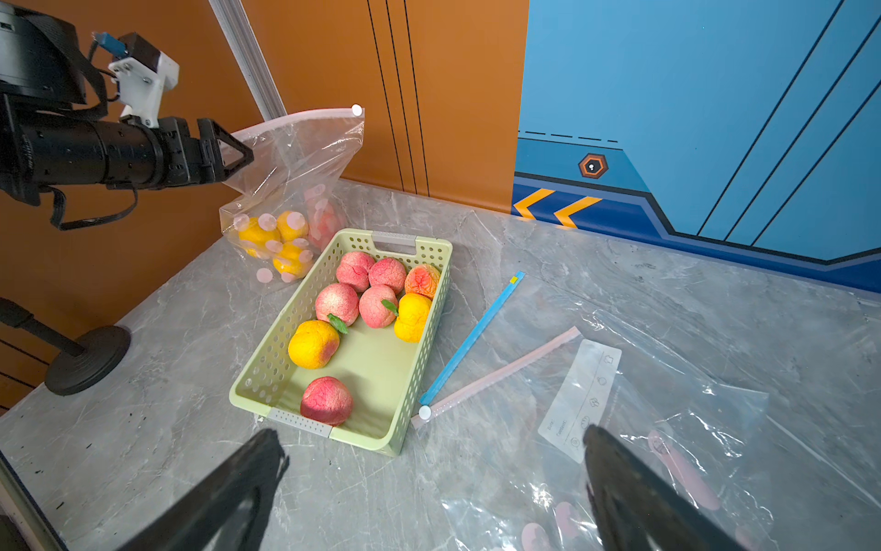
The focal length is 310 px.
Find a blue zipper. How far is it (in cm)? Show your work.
Location: (471, 340)
Edge pixels: (422, 405), (523, 272)
Apparent size = sqrt((523 - 422)^2 + (405 - 272)^2) = 167 px
True size ≈ 26.6 cm
Depth = focal length * true size / apparent size = 310 * 26.6 / 167 = 49.4 cm
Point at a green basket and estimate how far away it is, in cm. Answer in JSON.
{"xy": [362, 441], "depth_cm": 31.1}
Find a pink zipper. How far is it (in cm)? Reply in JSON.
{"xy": [500, 371], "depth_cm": 42.8}
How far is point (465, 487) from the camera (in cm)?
34.8
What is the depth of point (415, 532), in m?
0.33
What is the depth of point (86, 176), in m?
0.28
